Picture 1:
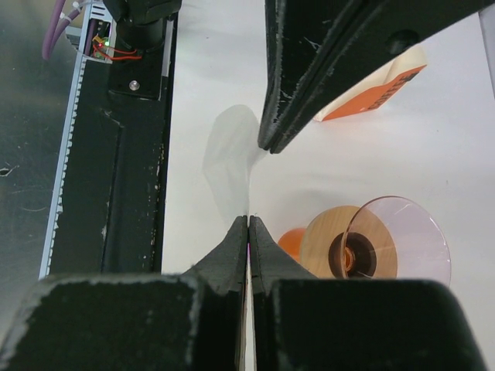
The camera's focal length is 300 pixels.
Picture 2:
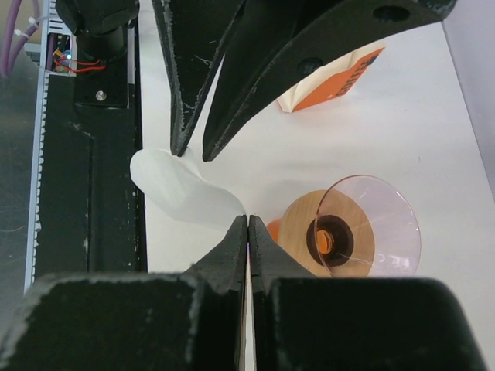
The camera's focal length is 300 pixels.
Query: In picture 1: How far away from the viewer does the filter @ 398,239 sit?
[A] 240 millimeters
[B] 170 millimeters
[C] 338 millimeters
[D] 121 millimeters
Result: [C]
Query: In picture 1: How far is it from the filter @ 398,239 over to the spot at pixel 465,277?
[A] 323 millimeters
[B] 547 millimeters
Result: [A]
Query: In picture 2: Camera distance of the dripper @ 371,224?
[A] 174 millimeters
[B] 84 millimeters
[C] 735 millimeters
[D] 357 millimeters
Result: [D]
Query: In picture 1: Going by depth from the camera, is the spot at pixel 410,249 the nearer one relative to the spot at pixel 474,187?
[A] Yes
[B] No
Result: [A]
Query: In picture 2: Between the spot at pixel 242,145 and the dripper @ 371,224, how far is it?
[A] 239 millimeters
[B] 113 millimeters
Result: [A]
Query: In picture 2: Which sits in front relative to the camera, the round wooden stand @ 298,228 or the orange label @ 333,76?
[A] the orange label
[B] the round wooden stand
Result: [B]
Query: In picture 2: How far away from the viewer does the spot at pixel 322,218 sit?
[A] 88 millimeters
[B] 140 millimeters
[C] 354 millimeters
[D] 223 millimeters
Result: [C]
